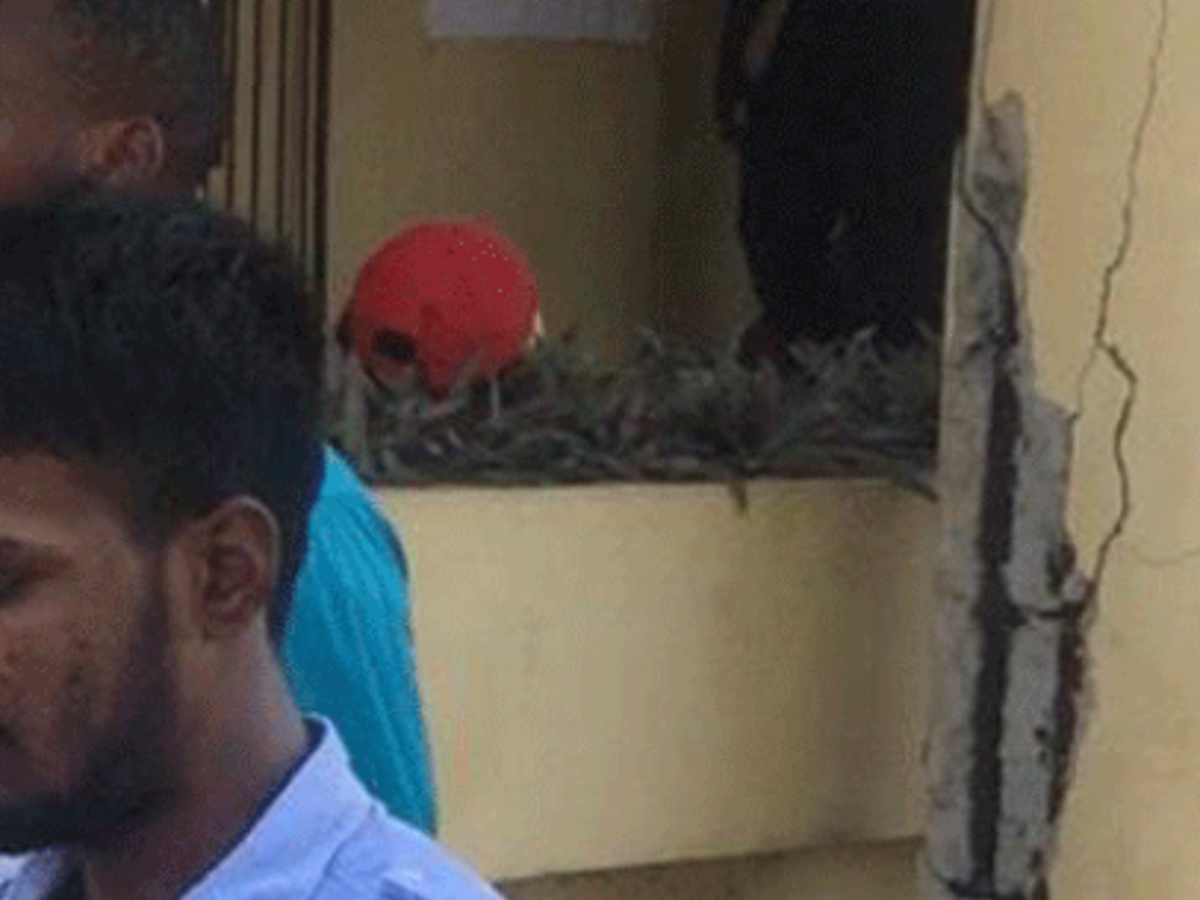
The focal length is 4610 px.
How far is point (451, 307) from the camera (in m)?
5.145
